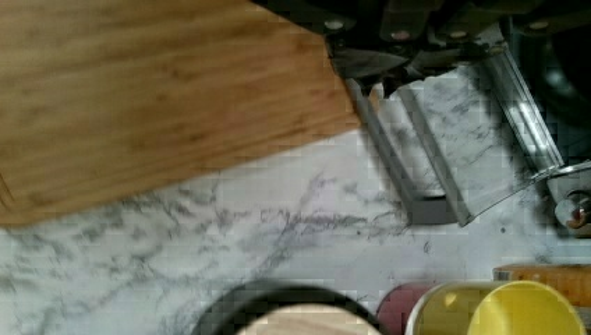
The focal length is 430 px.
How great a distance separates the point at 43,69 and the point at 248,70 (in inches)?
7.70

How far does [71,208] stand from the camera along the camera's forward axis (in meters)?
0.391

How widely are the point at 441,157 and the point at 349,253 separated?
139mm

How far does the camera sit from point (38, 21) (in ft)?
1.380

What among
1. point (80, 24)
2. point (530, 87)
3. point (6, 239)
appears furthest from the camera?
point (530, 87)

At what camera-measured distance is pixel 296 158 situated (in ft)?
1.537

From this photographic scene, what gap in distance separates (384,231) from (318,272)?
88mm

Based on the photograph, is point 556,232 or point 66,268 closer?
point 66,268

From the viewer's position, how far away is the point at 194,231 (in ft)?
1.391

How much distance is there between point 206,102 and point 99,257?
0.178 meters

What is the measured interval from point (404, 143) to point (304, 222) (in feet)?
0.513

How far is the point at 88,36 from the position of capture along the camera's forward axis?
1.407ft

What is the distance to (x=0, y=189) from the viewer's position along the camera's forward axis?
378 mm

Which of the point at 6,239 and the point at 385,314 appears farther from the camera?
the point at 385,314

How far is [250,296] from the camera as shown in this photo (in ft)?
1.058

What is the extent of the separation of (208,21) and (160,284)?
0.898 ft

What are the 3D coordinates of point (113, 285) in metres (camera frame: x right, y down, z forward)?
(-0.172, 0.111, 0.393)

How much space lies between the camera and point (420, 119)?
1.403ft

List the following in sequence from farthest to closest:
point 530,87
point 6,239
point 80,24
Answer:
point 530,87 > point 80,24 > point 6,239

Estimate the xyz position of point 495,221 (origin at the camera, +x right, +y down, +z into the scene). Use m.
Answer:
(0.231, 0.069, 0.515)

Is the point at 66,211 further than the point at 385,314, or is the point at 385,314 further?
the point at 385,314

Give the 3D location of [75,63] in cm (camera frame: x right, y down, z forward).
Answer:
(-22.0, -9.7, 41.9)

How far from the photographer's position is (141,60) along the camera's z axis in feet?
1.430
